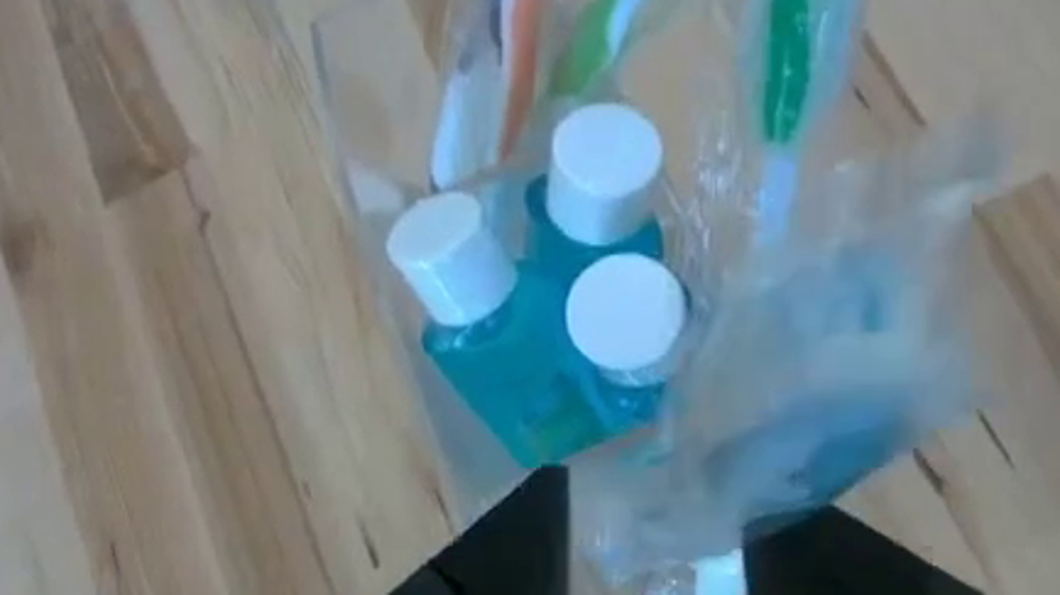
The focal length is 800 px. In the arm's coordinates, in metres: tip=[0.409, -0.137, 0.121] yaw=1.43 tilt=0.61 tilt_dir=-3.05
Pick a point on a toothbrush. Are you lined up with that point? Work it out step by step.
Toothbrush: pixel (605, 25)
Going straight down, the gripper lands at: (687, 524)
Offset right in the image ≈ -0.010 m
Offset up in the image ≈ 0.092 m
Image right, in the arm's axes = (cos(yaw), sin(yaw)) = (cos(1.43), sin(1.43)) = (0.140, 0.990)
Image up, in the arm's axes = (-sin(yaw), cos(yaw)) = (-0.990, 0.140)
Move = offset right * image right + offset up * image up = -0.010 * (0.140, 0.990) + 0.092 * (-0.990, 0.140) = (-0.092, 0.003) m
Goal = tip + move = (0.409, -0.137) + (-0.092, 0.003) = (0.317, -0.134) m
Distance to move = sqrt((-0.092)^2 + 0.003^2) = 0.092 m
Lined up (within 0.02 m)? 0.092 >= 0.02, so no
